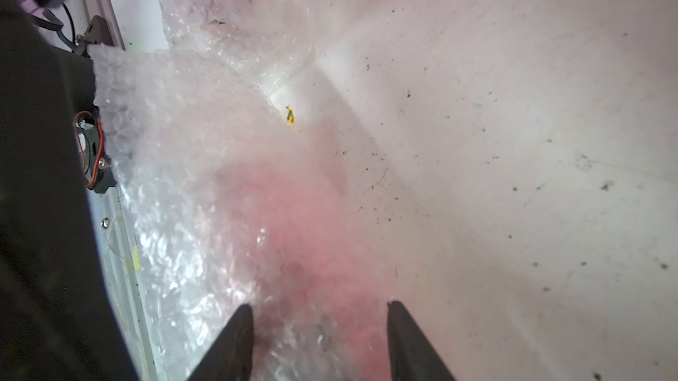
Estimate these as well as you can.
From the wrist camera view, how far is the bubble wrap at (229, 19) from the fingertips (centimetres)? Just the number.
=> 14.0
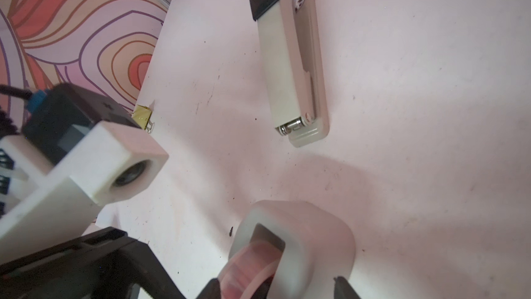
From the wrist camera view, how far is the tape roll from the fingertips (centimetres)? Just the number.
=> 2.2
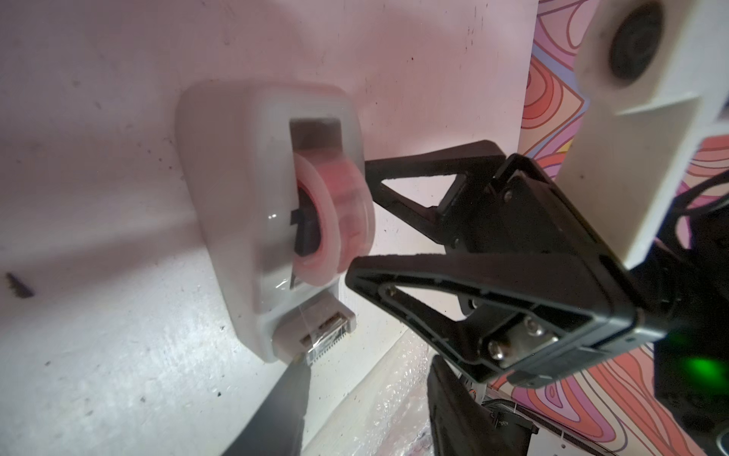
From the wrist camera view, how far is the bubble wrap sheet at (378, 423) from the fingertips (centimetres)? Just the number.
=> 23.2
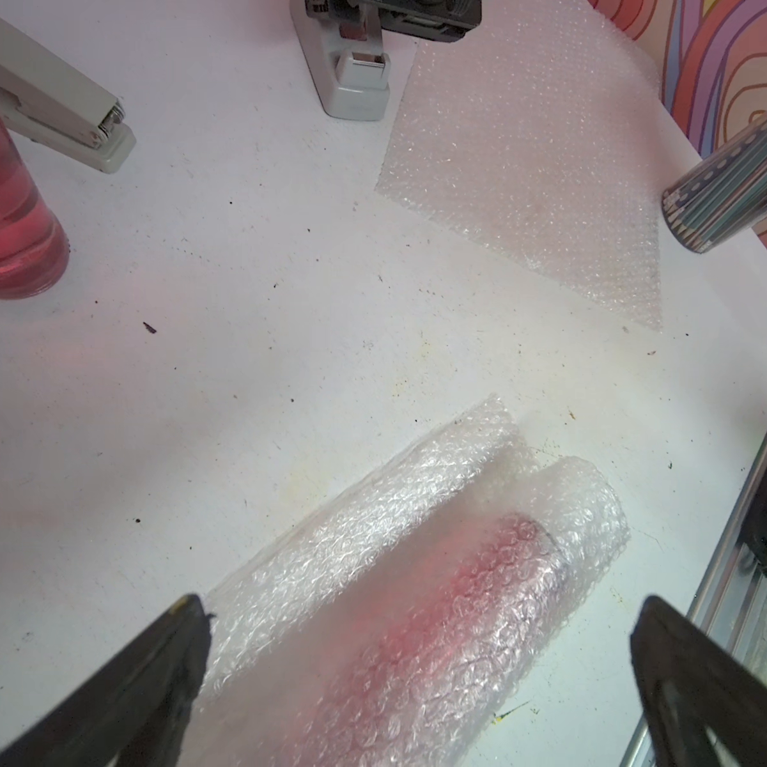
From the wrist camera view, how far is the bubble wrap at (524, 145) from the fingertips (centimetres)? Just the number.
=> 42.8
